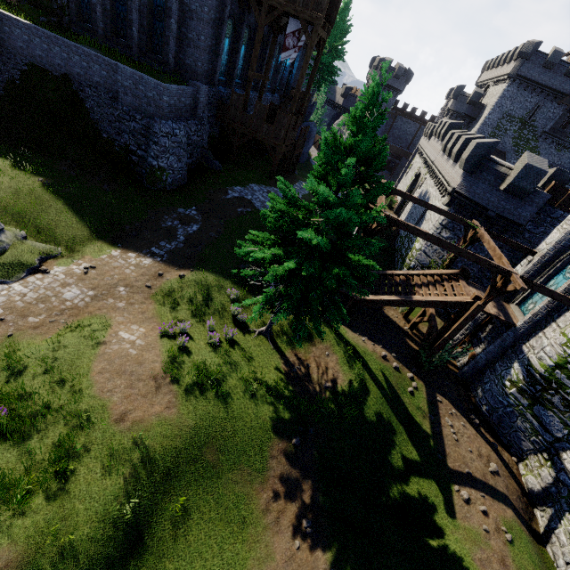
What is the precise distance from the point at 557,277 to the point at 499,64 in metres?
52.6

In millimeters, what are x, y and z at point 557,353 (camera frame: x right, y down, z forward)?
(11973, 2988, 12500)

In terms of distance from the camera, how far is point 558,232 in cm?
1552

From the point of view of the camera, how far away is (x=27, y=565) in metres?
6.28

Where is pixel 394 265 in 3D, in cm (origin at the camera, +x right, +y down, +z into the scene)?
(1070, -186, 2772)

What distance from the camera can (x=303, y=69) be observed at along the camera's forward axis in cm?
2033

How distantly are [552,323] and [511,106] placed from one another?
1743 inches

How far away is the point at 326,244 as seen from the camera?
29.8ft

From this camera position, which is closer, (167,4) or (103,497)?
(103,497)

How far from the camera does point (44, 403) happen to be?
29.8 ft

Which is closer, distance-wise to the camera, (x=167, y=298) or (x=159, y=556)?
(x=159, y=556)

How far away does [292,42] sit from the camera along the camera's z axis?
21.8 m

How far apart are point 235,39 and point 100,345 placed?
1000 inches

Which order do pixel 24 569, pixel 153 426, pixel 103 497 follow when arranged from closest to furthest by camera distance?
pixel 24 569
pixel 103 497
pixel 153 426

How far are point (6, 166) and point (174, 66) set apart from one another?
1291 cm

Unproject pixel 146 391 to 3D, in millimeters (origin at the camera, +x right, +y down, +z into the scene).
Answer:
(-4943, 3799, 10172)

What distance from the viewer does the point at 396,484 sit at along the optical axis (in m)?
11.3

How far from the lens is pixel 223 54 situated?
22578 millimetres

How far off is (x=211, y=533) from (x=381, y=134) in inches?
2506

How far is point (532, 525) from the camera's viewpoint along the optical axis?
1180 centimetres

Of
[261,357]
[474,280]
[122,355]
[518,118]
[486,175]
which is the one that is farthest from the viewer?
[518,118]

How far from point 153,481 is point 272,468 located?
12.8ft
